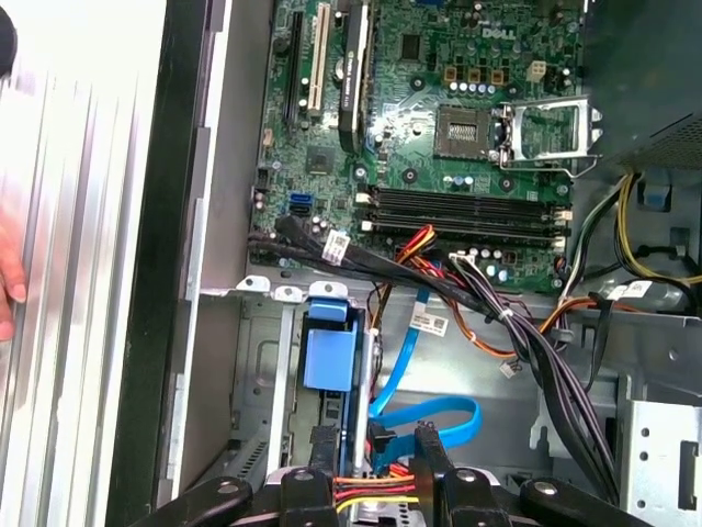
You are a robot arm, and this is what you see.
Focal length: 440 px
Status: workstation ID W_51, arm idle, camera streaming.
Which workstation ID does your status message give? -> The status message gives the workstation ID as W_51.
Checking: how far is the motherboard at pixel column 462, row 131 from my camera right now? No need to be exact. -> about 34 cm
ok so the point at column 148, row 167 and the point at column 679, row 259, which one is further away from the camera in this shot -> the point at column 679, row 259
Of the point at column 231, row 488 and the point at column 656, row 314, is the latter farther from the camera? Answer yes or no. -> yes
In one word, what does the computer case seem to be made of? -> Metal
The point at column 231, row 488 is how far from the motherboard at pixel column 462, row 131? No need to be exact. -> about 31 cm
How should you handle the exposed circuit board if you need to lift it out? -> Hold it gently by its edges and avoid touching the socket pins or components.
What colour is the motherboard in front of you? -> Green.
